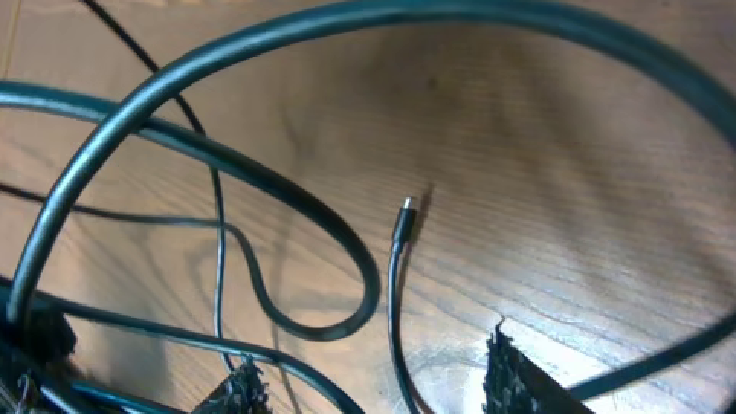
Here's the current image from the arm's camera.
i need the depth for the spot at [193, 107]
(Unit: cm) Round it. 42 centimeters
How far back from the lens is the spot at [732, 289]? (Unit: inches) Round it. 7 inches
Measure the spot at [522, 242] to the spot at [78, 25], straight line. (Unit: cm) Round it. 61 centimeters
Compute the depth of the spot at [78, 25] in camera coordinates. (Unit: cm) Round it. 60 centimeters
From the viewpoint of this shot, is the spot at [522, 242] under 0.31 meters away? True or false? True
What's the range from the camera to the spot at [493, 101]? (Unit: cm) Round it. 26 centimeters
